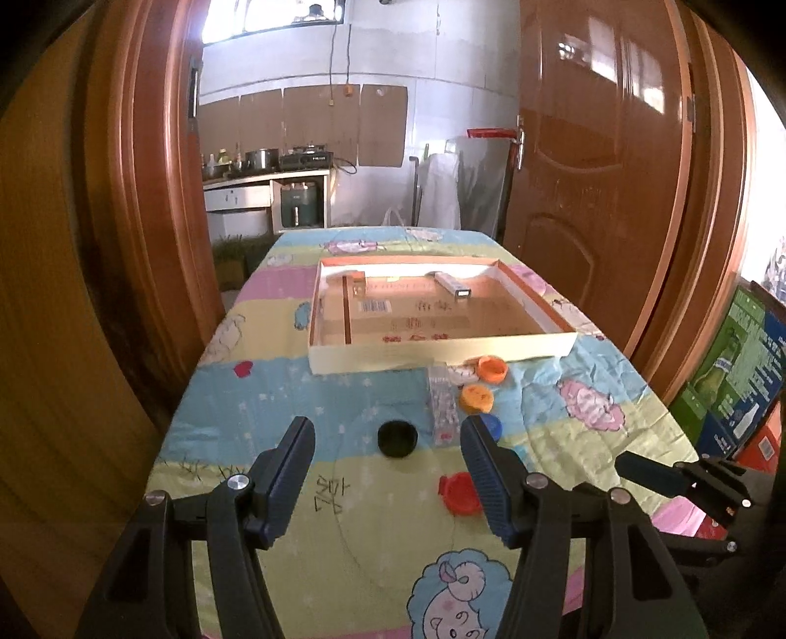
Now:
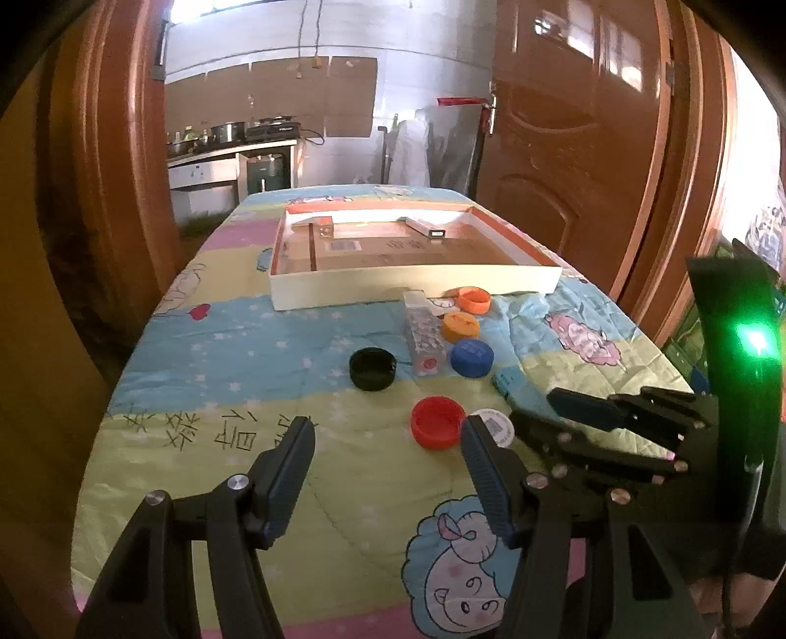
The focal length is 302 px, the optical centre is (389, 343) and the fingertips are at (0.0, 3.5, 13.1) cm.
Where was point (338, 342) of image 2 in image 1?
[369, 410]
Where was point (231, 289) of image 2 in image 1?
[271, 347]
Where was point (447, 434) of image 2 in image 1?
[455, 499]
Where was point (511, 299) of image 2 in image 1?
[527, 365]
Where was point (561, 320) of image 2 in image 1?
[571, 386]
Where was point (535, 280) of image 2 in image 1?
[551, 346]
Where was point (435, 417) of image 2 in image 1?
[448, 483]
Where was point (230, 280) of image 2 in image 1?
[269, 337]
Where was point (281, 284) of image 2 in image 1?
[318, 353]
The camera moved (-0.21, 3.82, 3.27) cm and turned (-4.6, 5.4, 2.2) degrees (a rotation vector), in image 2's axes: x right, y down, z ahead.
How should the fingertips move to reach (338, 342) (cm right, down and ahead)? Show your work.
In image 1: (369, 410)
Lens distortion: small
Without the rotation = (369, 410) rotated by (4.6, -5.4, -2.2) degrees = (343, 387)
Disparity in y = 387 - 342 = 45 px
Pixels from centre = 387 - 343 = 44 px
Depth = (focal length × move down - pixels from centre × move ahead) / disparity = (302 × 3.82 - 44 × 3.27) / 45 = (1153.64 - 143.88) / 45 = 1009.76 / 45 = 22.4 cm
Right of the camera = (x - centre x) × depth / focal length = (338 - 389) × 22.4 / 302 = -3.8 cm
Down from the camera = (y - centre y) × depth / focal length = (342 - 343) × 22.4 / 302 = -0.1 cm
From the fingertips = (right, down, depth) - fingertips = (-3.8, -0.1, 22.4) - (0.0, 3.5, 13.1) = (-3.8, -3.6, 9.3) cm
Between the fingers? no
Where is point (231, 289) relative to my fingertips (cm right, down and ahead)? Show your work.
In image 1: (271, 347)
Lens distortion: too large to triangulate
Depth by eye ≈ 26.1 cm
Right of the camera ≈ -15.4 cm
Down from the camera ≈ -5.2 cm
From the fingertips = (right, down, depth) - fingertips = (-15.4, -5.2, 26.1) - (0.0, 3.5, 13.1) = (-15.4, -8.7, 13.0) cm
Between the fingers? no
